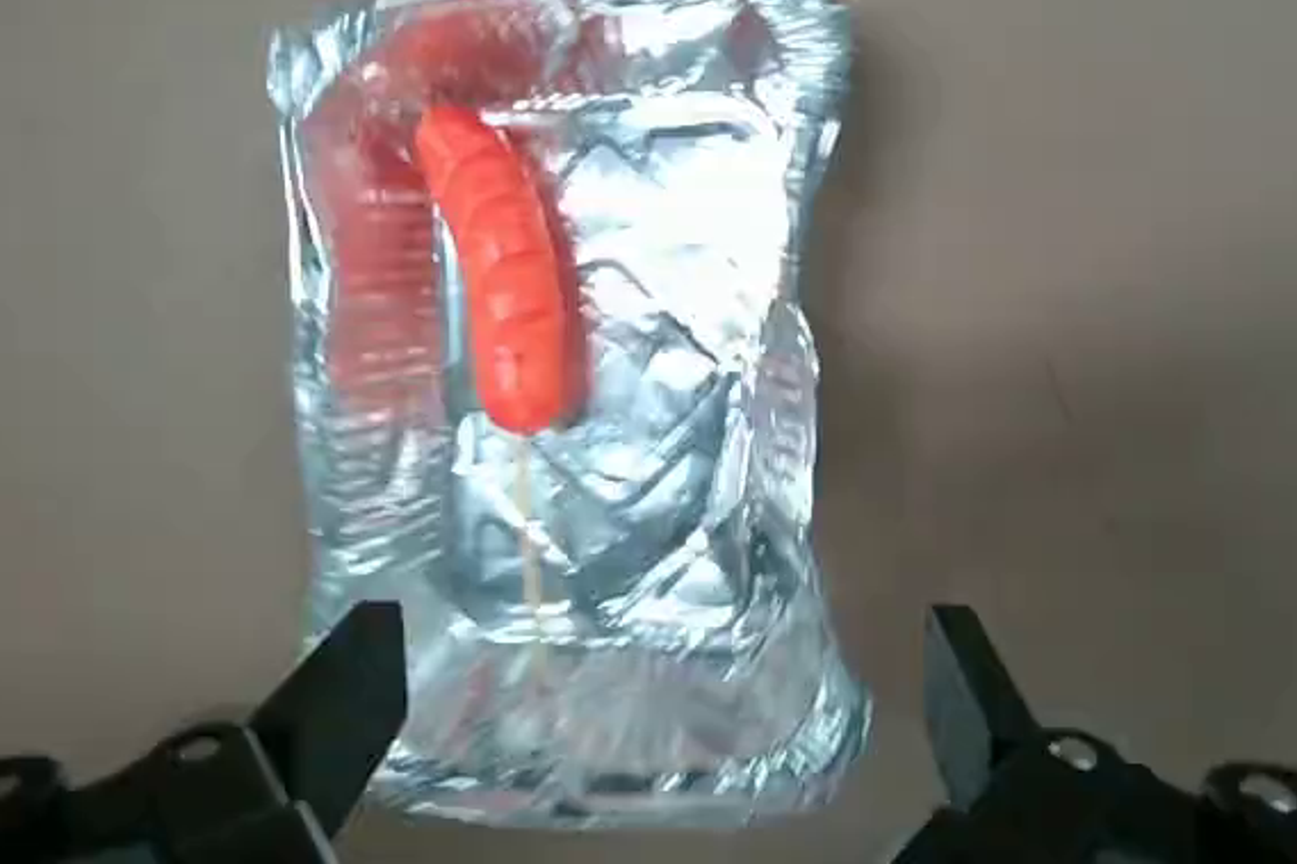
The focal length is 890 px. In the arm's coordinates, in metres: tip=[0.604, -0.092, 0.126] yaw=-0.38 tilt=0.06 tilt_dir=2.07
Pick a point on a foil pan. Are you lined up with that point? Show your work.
Foil pan: at (671, 452)
Spot straight below the gripper: (711, 469)
Gap right in the picture ~ -0.012 m
Gap up in the picture ~ 0.004 m
Picture right, in the arm's axes = (cos(yaw), sin(yaw)) = (cos(-0.38), sin(-0.38)) = (0.929, -0.371)
Picture up, in the arm's axes = (-sin(yaw), cos(yaw)) = (0.371, 0.929)
Move = gap right * picture right + gap up * picture up = -0.012 * (0.929, -0.371) + 0.004 * (0.371, 0.929) = (-0.010, 0.008) m
New position = tip + move = (0.604, -0.092) + (-0.010, 0.008) = (0.594, -0.084) m
Distance to move = sqrt((-0.010)**2 + 0.008**2) = 0.013 m
Lined up (within 0.02 m)? 0.013 < 0.02, so yes
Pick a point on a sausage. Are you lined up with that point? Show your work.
Sausage: at (511, 274)
Spot straight below the gripper: (711, 469)
Gap right in the picture ~ -0.059 m
Gap up in the picture ~ 0.057 m
Picture right, in the arm's axes = (cos(yaw), sin(yaw)) = (cos(-0.38), sin(-0.38)) = (0.929, -0.371)
Picture up, in the arm's axes = (-sin(yaw), cos(yaw)) = (0.371, 0.929)
Move = gap right * picture right + gap up * picture up = -0.059 * (0.929, -0.371) + 0.057 * (0.371, 0.929) = (-0.034, 0.075) m
New position = tip + move = (0.604, -0.092) + (-0.034, 0.075) = (0.570, -0.017) m
Distance to move = sqrt((-0.034)**2 + 0.075**2) = 0.082 m
Lined up (within 0.02 m)? 0.082 >= 0.02, so no
